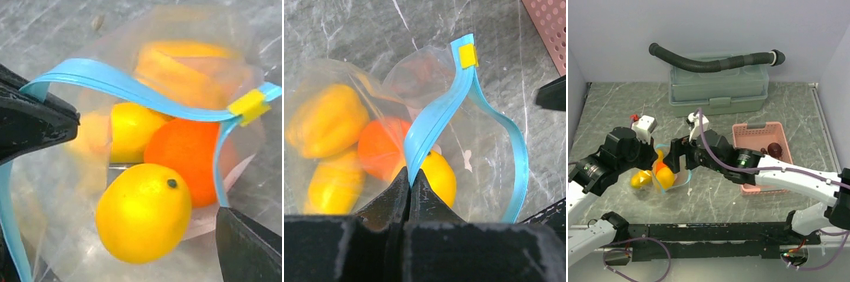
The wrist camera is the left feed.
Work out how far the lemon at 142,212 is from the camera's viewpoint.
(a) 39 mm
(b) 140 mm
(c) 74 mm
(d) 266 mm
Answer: (d)
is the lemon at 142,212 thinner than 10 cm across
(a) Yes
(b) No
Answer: (a)
